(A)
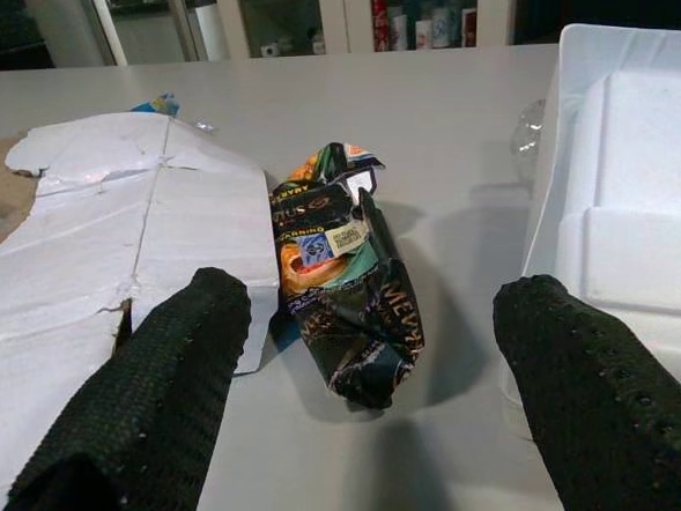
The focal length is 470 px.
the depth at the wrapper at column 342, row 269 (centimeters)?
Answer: 17.5
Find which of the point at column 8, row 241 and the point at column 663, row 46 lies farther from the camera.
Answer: point at column 8, row 241
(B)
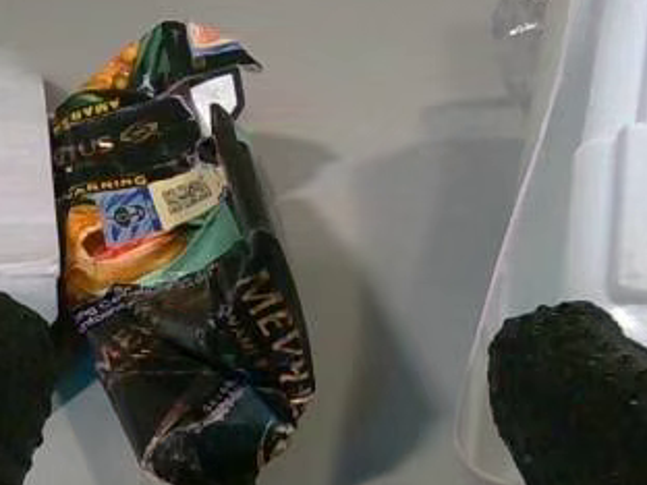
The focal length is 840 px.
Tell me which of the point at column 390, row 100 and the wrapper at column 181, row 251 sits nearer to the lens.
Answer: wrapper at column 181, row 251
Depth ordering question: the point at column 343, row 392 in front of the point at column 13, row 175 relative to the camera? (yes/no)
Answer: yes
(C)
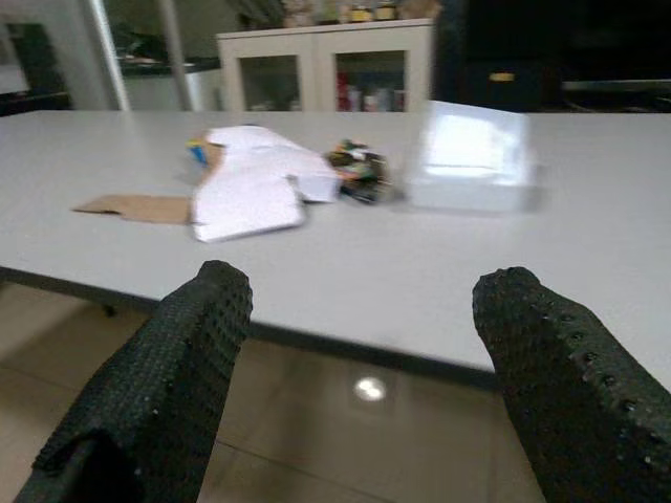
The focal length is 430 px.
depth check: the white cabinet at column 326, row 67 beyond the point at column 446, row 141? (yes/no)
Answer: yes
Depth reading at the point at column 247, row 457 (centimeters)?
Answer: 96.1
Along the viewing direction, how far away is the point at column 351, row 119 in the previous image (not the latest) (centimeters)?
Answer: 24.6
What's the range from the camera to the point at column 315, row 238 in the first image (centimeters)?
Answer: 19.3
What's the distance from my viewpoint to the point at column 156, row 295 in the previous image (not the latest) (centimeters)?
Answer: 15.3
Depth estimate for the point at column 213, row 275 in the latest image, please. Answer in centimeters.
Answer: 9.3
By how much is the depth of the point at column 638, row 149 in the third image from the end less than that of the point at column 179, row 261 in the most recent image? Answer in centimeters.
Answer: 20.0
